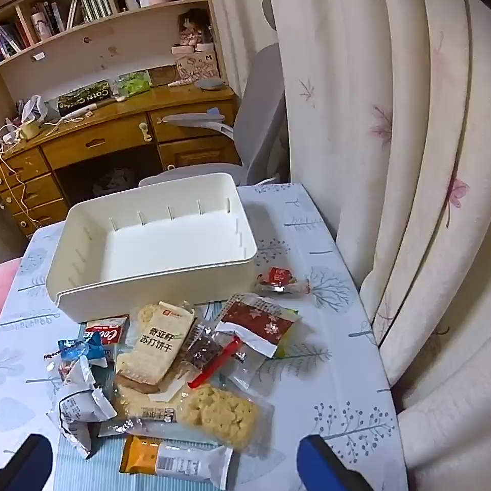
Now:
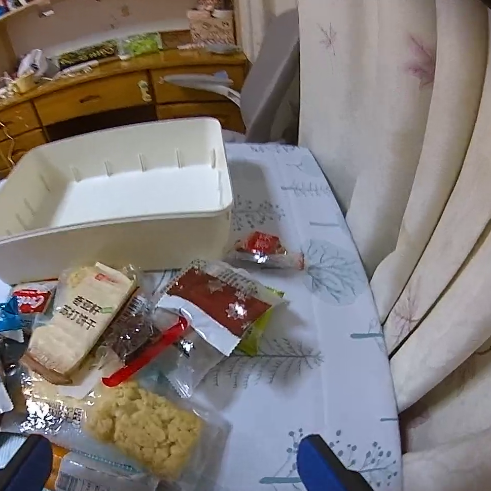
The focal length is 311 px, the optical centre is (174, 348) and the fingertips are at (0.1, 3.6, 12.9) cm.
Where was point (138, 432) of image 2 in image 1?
[217, 415]
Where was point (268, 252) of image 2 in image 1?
[283, 283]
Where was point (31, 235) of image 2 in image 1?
[106, 284]
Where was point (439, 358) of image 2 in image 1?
[409, 341]
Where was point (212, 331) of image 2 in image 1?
[258, 344]
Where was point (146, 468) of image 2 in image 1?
[225, 440]
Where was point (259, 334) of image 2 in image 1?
[285, 342]
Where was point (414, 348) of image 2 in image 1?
[393, 337]
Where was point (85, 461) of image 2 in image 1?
[178, 444]
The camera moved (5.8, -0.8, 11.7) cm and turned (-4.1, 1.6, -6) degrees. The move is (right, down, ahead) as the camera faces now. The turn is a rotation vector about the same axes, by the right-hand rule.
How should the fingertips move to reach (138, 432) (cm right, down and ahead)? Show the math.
Same point in image 1: (217, 415)
Lens distortion: small
Corrected for the turn = (217, 415) rotated by (4.1, -1.6, 6) degrees = (202, 395)
Parallax in x = 202 − 138 = 64 px
Pixels from centre = 202 − 174 = 28 px
Depth = (focal length × move right − pixels from centre × move ahead) / parallax = (311 × 5.8 − 28 × 11.7) / 64 = (1803.8 − 327.6) / 64 = 1476.2 / 64 = 23.1 cm
Right of the camera ≈ -2.8 cm
Down from the camera ≈ 6.3 cm
Offset = (right, down, depth) − fingertips = (-2.8, 6.3, 23.1) − (0.1, 3.6, 12.9) = (-2.9, 2.7, 10.2) cm
Would closing now pinch that exact spot? no
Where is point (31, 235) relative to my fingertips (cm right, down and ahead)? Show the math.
Same point in image 1: (106, 284)
Lens distortion: too large to triangulate
Depth by eye ≈ 28.7 cm
Right of the camera ≈ -15.1 cm
Down from the camera ≈ -11.9 cm
Offset = (right, down, depth) − fingertips = (-15.1, -11.9, 28.7) − (0.1, 3.6, 12.9) = (-15.2, -15.5, 15.8) cm
Would closing now pinch that exact spot? no
